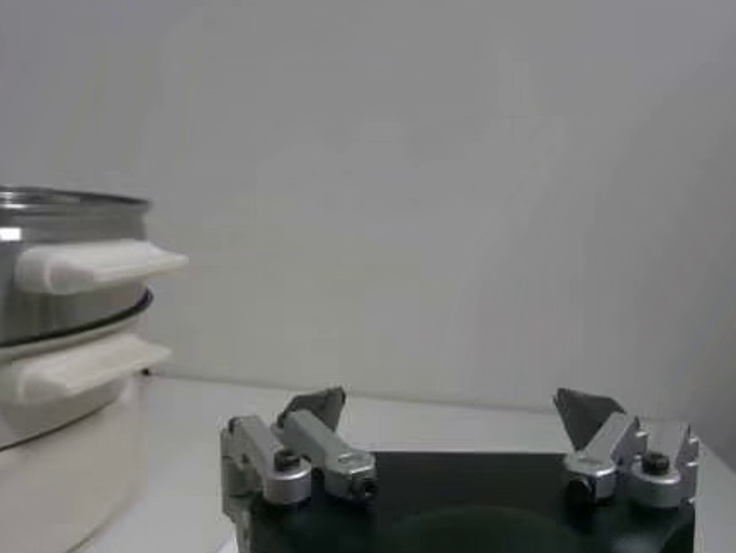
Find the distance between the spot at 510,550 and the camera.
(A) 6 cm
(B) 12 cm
(B) 12 cm
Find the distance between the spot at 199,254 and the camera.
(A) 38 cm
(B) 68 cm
(B) 68 cm
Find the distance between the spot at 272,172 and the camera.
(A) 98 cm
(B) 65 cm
(B) 65 cm
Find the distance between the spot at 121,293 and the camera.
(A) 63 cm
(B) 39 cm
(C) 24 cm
(B) 39 cm
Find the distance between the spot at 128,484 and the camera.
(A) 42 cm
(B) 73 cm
(A) 42 cm
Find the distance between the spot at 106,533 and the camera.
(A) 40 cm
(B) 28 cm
(A) 40 cm
